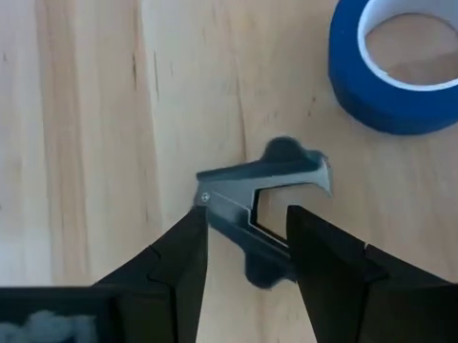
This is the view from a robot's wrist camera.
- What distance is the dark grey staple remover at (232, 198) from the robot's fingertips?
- 17 millimeters
